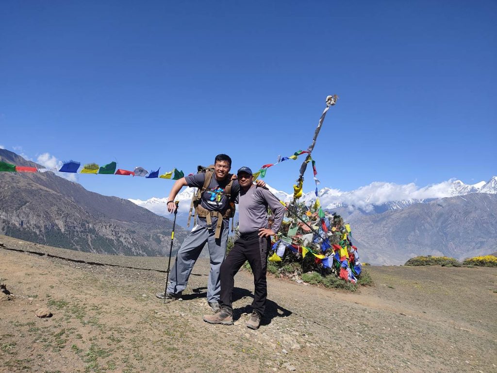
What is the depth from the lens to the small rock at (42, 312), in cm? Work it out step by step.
Edge pixels: (35, 314), (51, 312)
Physical span across the line of sight ≈ 22.5 cm
Span in the image = √((51 − 35)² + (314 − 312)²) = 16 px
Focal length ≈ 290 px
Depth = focal length × physical span ÷ span in the image = 290 × 22.5 ÷ 16 = 407.8 cm
